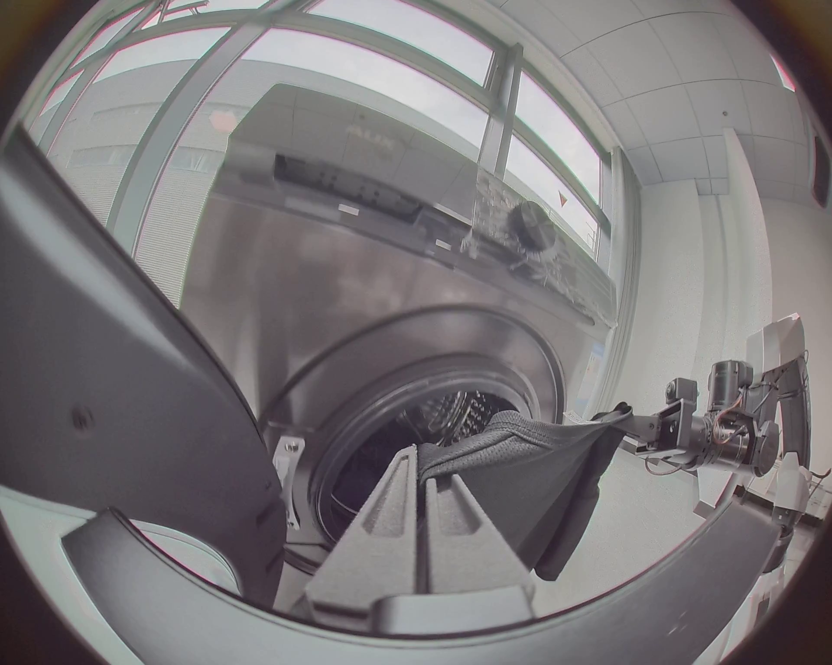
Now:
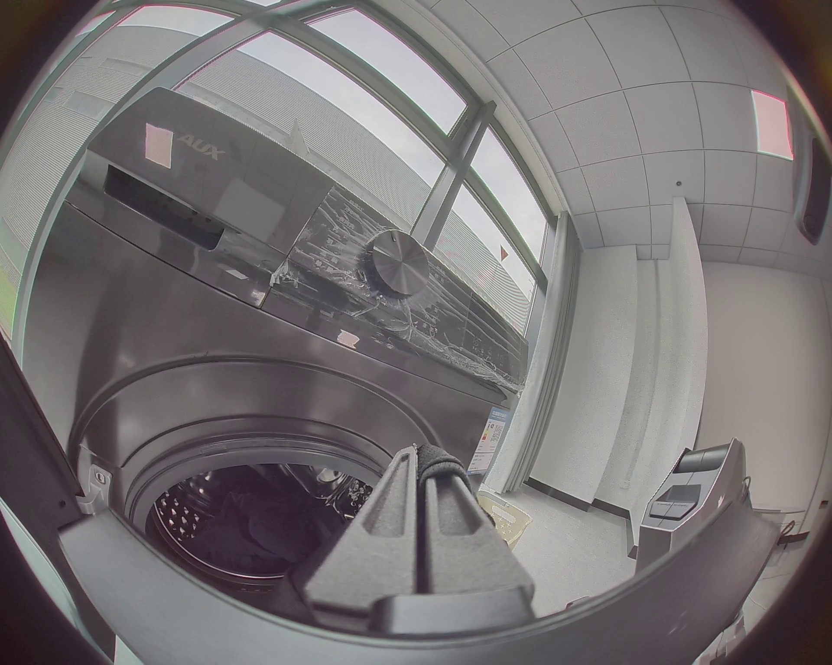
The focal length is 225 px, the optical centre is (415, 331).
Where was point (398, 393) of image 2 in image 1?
[538, 328]
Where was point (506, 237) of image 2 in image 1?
[563, 181]
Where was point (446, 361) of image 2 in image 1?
[567, 301]
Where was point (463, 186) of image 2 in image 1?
[512, 136]
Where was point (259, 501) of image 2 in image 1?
[390, 449]
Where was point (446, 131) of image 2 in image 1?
[480, 83]
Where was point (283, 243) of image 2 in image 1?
[463, 216]
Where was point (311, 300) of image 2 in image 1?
[486, 259]
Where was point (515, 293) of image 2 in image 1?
[579, 239]
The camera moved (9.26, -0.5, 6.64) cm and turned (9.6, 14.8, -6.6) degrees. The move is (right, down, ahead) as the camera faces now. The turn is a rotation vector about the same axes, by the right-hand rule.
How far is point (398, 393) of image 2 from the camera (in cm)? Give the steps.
Same point in image 1: (538, 328)
Lens distortion: too large to triangulate
Depth ≈ 20.8 cm
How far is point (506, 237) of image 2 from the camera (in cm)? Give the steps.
Same point in image 1: (563, 181)
Lens distortion: too large to triangulate
Depth ≈ 163.8 cm
